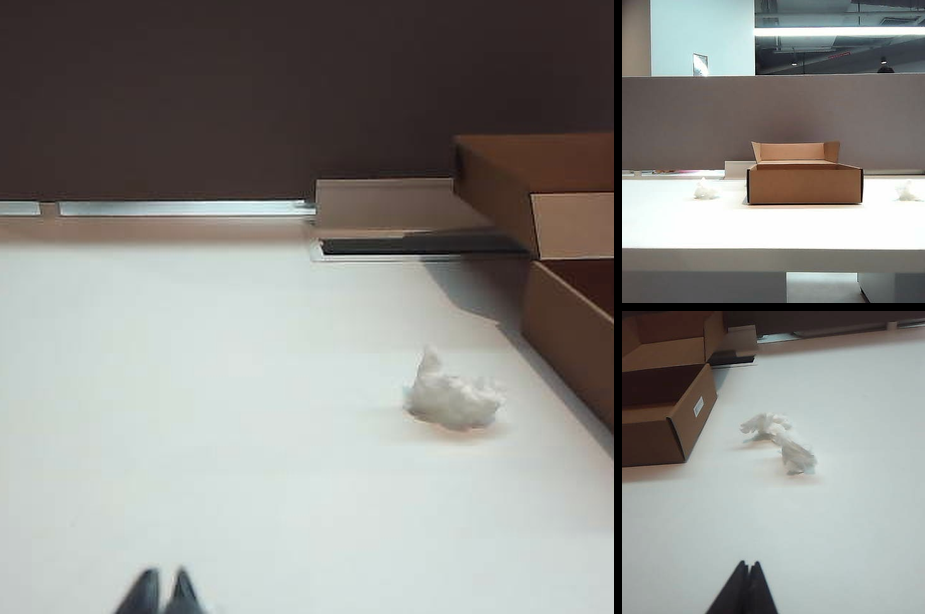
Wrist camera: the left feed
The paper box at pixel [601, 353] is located thirty-nine centimetres from the end effector's fingertips.
